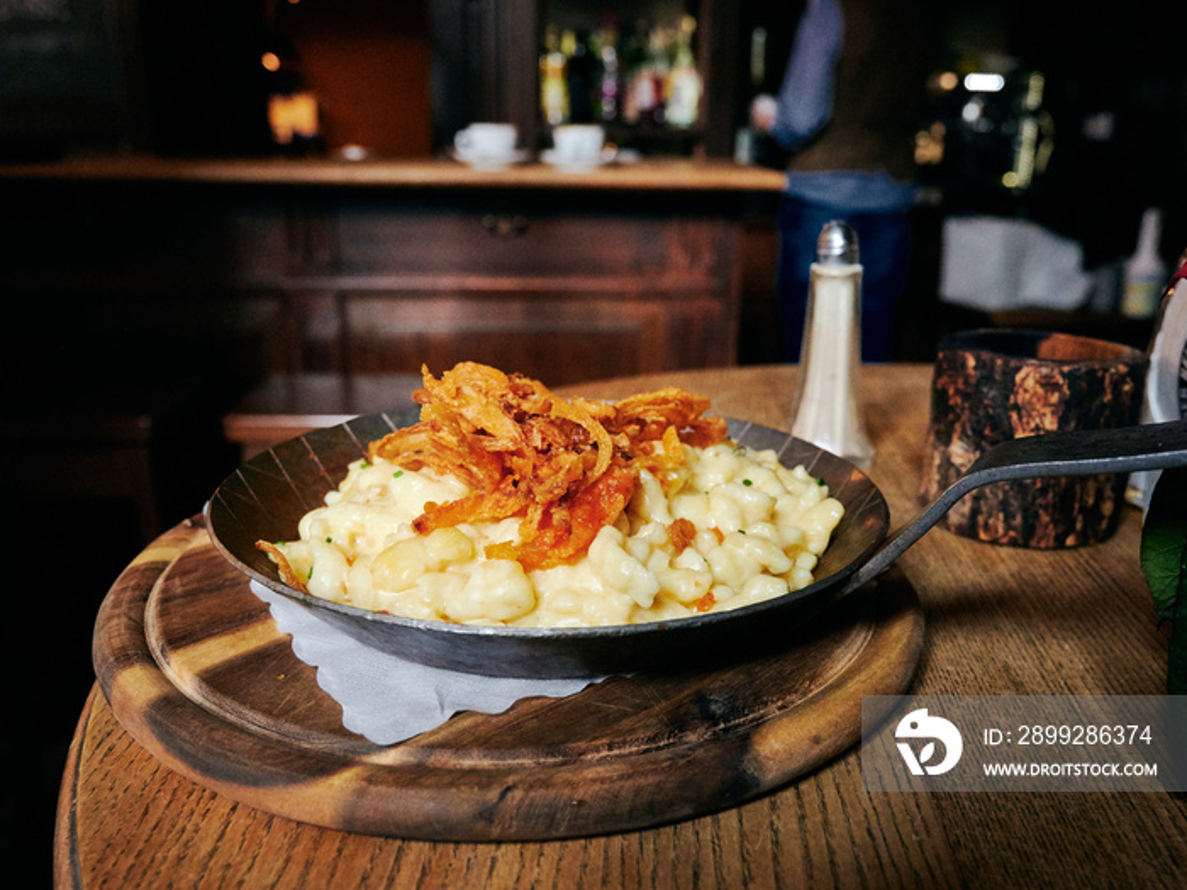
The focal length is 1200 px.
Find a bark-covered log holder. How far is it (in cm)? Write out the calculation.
Position in the image: (1021, 407)
Opposite edges: (1009, 545), (1043, 331)
Span in pixels = √((1043 − 1009)² + (545 − 331)²) = 217 px
Physical span ≈ 9.4 cm
Distance from the camera = focal length × physical span ÷ span in pixels = 1200 × 9.4 ÷ 217 = 52.0 cm
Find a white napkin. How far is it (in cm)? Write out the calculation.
Position in the image: (394, 680)
Opposite edges: (251, 589), (580, 690)
Span in pixels = √((580 − 251)² + (690 − 589)²) = 344 px
Physical span ≈ 11.6 cm
Distance from the camera = focal length × physical span ÷ span in pixels = 1200 × 11.6 ÷ 344 = 40.5 cm
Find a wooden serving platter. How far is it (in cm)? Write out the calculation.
Position in the image: (475, 763)
Opposite edges: (102, 689), (855, 736)
Span in pixels = √((855 − 102)² + (736 − 689)²) = 754 px
Physical span ≈ 24.5 cm
Distance from the camera = focal length × physical span ÷ span in pixels = 1200 × 24.5 ÷ 754 = 39.0 cm
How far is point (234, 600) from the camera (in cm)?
46.0
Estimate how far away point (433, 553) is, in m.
0.426
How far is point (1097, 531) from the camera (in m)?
0.529
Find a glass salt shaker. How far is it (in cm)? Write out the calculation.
Position in the image: (833, 350)
Opposite edges: (831, 451), (835, 221)
Span in pixels = √((835 − 831)² + (451 − 221)²) = 230 px
Physical span ≈ 12.0 cm
Distance from the camera = focal length × physical span ÷ span in pixels = 1200 × 12.0 ÷ 230 = 62.6 cm
